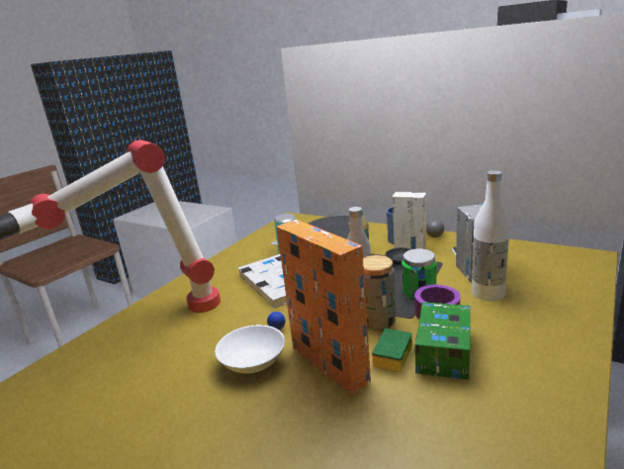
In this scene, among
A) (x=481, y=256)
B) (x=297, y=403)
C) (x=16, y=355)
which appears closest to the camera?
(x=297, y=403)

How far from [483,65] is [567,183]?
41.9cm

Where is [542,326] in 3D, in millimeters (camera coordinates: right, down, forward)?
(488, 194, 992)

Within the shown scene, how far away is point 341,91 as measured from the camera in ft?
5.320

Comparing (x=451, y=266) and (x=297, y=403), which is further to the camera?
(x=451, y=266)

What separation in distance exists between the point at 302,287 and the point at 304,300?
0.028 meters

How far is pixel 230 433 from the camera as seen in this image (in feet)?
2.619

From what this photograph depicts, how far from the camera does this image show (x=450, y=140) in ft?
4.879

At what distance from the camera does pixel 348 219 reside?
1653 mm

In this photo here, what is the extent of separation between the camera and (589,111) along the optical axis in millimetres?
1260

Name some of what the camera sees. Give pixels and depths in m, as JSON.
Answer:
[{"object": "sponge", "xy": [392, 349], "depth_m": 0.913}, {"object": "bottle", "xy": [490, 243], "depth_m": 1.046}, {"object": "bowl", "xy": [250, 348], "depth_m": 1.009}, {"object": "box", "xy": [409, 220], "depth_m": 1.345}]

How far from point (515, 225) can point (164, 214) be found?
106.2cm

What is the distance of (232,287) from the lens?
129.0cm

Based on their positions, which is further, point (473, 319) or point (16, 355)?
point (16, 355)

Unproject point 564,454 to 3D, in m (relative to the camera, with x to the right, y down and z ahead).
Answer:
(0.375, 0.328, 0.697)

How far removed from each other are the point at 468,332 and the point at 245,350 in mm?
459

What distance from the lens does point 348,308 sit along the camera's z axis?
793 mm

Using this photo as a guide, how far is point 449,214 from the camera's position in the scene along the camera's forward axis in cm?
158.1
